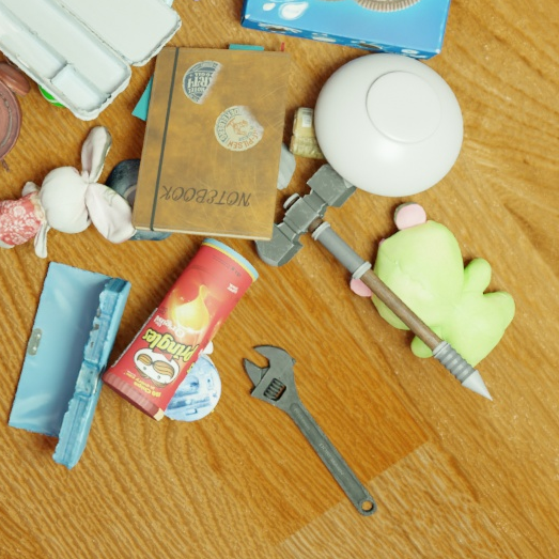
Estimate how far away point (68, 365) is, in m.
1.179
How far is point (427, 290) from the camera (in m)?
1.143
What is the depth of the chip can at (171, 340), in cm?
118.3
